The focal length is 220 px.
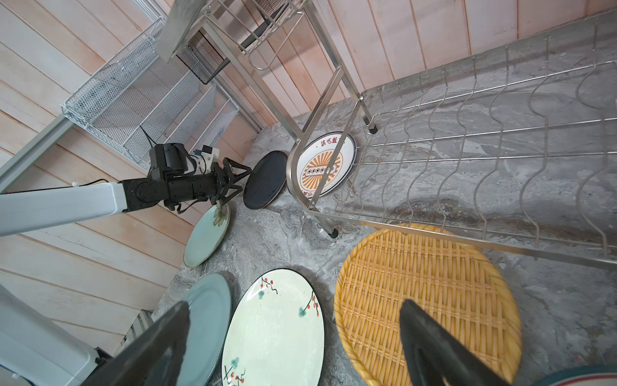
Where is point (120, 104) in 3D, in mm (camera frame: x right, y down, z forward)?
(-460, -212, 576)

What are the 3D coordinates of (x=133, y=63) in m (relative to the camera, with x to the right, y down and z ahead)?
(-0.422, -0.312, 0.569)

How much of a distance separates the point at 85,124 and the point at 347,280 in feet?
2.240

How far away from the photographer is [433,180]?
318 mm

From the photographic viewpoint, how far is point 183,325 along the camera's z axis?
0.290 feet

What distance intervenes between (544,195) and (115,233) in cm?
89.2

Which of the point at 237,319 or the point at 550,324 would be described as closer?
the point at 550,324

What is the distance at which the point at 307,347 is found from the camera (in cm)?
29.0

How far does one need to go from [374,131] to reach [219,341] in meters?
0.487

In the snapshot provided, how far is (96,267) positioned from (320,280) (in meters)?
0.653

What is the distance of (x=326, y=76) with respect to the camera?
2.003ft

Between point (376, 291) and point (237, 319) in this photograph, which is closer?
point (376, 291)

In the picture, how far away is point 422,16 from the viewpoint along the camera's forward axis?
415mm

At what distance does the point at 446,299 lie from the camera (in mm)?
225

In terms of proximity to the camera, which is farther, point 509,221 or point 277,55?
point 277,55

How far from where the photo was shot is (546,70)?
0.997 ft

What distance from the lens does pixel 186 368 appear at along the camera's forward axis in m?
0.419
